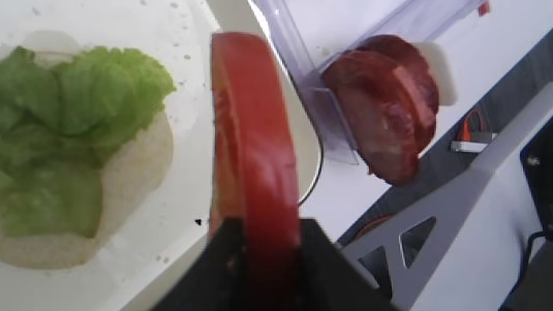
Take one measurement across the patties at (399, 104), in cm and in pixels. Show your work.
True size ≈ 5.0 cm
Opposite edges: (350, 129), (436, 86)
Size in pixels = √((436 − 350)² + (129 − 86)²) = 96 px
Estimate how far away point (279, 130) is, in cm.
10.3
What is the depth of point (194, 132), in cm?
25.2
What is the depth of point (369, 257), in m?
0.51
